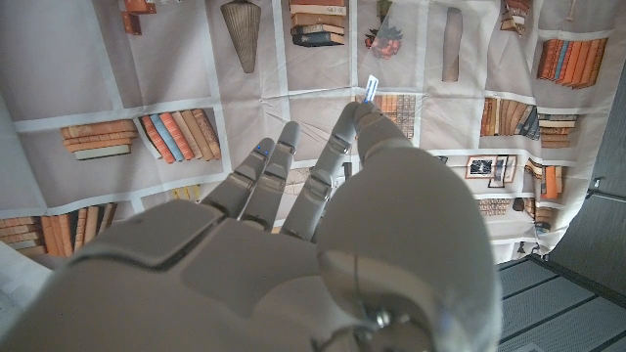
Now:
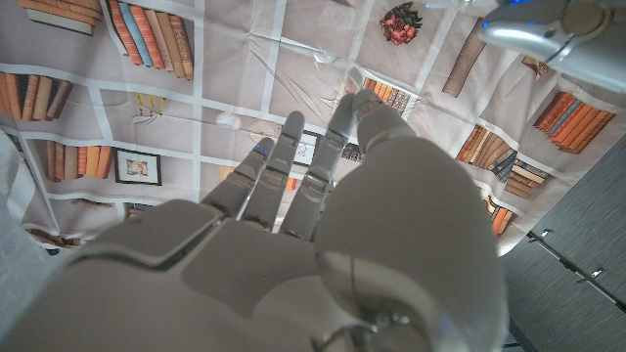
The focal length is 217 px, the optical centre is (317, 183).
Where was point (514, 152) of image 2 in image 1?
[534, 106]
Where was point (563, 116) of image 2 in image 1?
[560, 60]
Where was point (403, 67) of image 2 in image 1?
[400, 75]
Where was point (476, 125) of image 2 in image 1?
[486, 98]
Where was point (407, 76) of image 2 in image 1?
[406, 80]
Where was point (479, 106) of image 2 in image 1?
[480, 80]
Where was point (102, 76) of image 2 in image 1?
[142, 186]
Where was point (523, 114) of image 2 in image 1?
[525, 71]
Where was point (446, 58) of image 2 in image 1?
[434, 53]
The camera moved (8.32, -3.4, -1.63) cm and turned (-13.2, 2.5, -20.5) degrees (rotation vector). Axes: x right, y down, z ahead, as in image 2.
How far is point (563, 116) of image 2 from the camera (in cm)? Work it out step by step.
Match in image 1: (560, 60)
Lens distortion: small, but non-square pixels can throw off triangulation
Depth by eye ~ 66.2 cm
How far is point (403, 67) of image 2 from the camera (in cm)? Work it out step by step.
Match in image 1: (400, 75)
Lens distortion: small, but non-square pixels can throw off triangulation
Depth by eye ~ 52.3 cm
